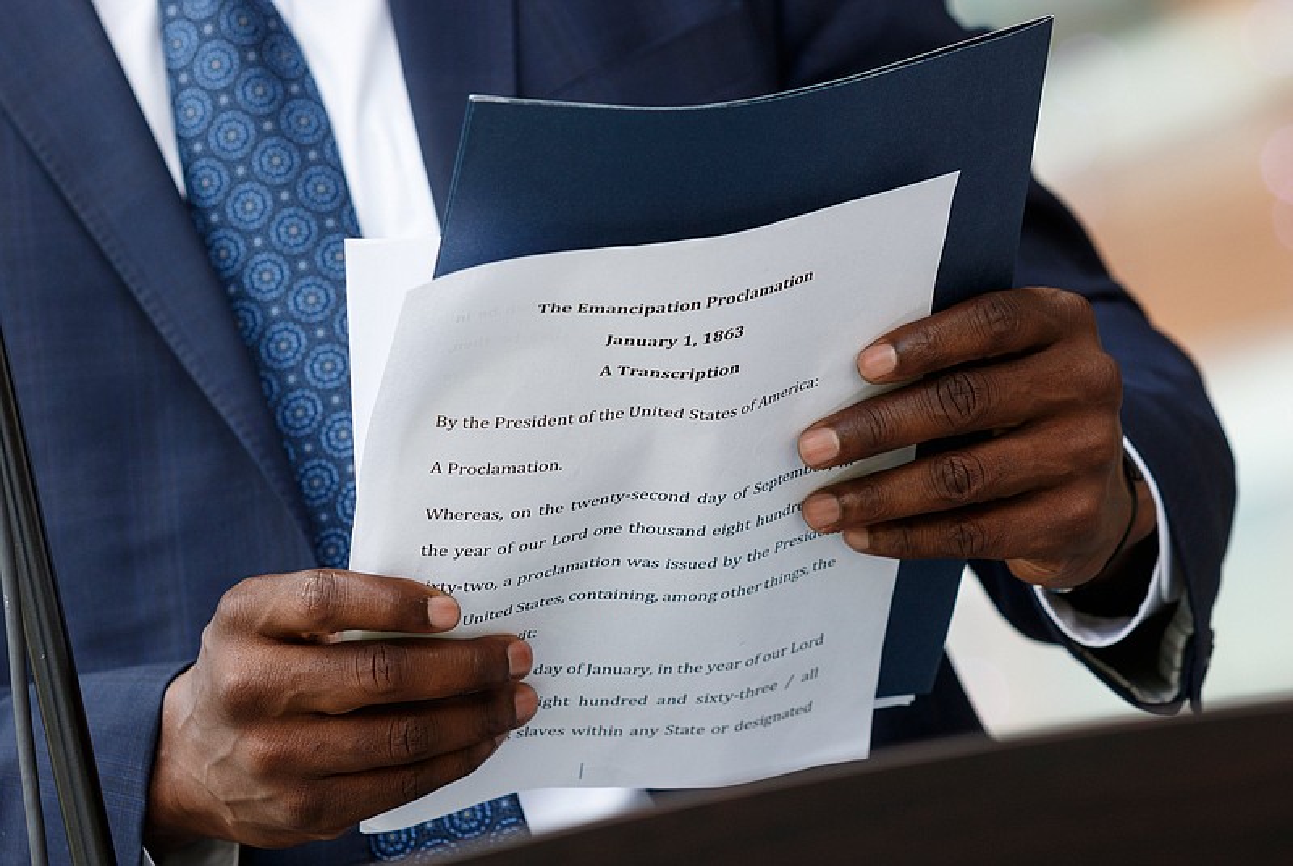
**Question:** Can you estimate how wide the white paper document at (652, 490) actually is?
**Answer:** 23cm

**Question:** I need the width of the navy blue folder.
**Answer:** 23cm

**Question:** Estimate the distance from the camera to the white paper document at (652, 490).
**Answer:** 90cm

